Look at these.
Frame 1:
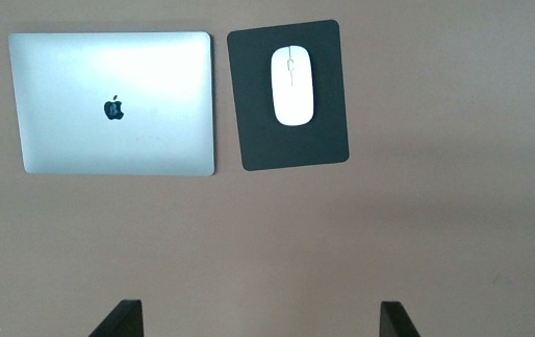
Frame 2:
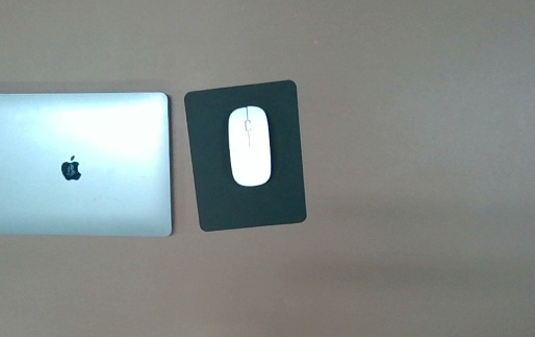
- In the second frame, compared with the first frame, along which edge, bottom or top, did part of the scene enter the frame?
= top
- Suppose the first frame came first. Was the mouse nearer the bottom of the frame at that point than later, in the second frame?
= no
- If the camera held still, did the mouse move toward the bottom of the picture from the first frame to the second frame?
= yes
